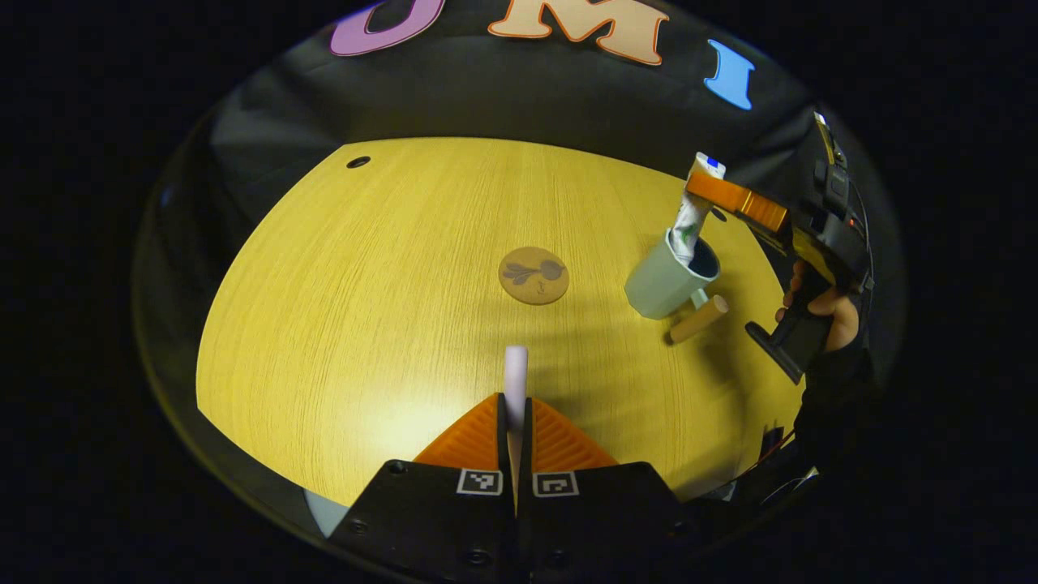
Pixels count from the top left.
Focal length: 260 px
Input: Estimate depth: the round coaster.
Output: 31.1cm
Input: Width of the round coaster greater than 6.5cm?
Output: yes
